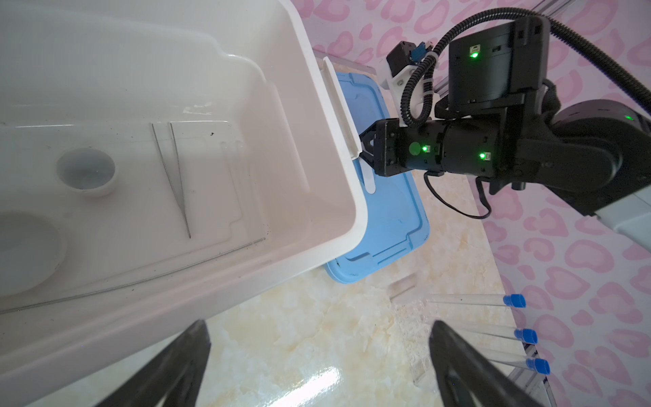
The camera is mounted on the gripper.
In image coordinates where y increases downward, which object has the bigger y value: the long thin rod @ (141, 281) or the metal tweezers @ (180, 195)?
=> the long thin rod
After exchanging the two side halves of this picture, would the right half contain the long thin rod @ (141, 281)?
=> yes
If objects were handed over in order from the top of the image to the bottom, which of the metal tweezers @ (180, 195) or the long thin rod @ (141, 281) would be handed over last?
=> the long thin rod
